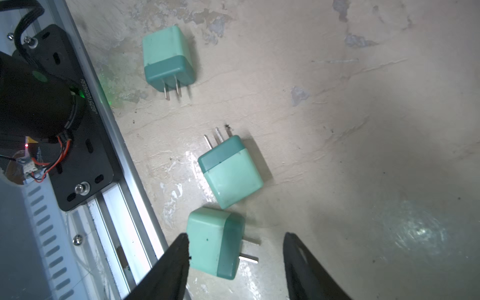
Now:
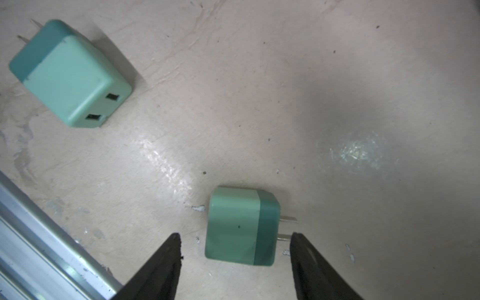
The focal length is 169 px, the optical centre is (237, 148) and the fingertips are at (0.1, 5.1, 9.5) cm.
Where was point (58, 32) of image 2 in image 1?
[237, 145]
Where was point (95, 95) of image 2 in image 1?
[249, 193]
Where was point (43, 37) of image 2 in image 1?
[226, 147]
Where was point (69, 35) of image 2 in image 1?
[243, 148]
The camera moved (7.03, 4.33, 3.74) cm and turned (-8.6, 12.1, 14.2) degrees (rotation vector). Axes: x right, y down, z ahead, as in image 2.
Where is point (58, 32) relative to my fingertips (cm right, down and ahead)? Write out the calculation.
In image 1: (237, 145)
Lens distortion: small
Without the rotation = (237, 145) rotated by (8.6, -12.1, -14.2) degrees = (197, 124)
Disparity in x = 197 - 58 = 139 px
Pixels from centre = 197 - 237 = -40 px
Depth = (focal length * move right - pixels from centre * move ahead) / disparity = (169 * 7.03 - (-40) * 3.74) / 139 = (1188.07 - (-149.6)) / 139 = 1337.67 / 139 = 9.6 cm
Right of the camera ~ -10.2 cm
Down from the camera ~ -6.2 cm
Offset = (right, down, depth) - fingertips = (-10.2, -6.2, 9.6) - (0.1, 5.1, 9.5) = (-10.3, -11.3, 0.1) cm
Between the fingers? no
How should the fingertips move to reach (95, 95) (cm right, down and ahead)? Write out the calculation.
In image 1: (249, 193)
Lens distortion: small
Without the rotation = (249, 193) rotated by (8.6, -12.1, -14.2) degrees = (221, 167)
Disparity in x = 221 - 95 = 126 px
Pixels from centre = 221 - 237 = -16 px
Depth = (focal length * move right - pixels from centre * move ahead) / disparity = (169 * 7.03 - (-16) * 3.74) / 126 = (1188.07 - (-59.84)) / 126 = 1247.91 / 126 = 9.9 cm
Right of the camera ~ -8.3 cm
Down from the camera ~ -2.9 cm
Offset = (right, down, depth) - fingertips = (-8.3, -2.9, 9.9) - (0.1, 5.1, 9.5) = (-8.4, -8.0, 0.4) cm
Between the fingers? no
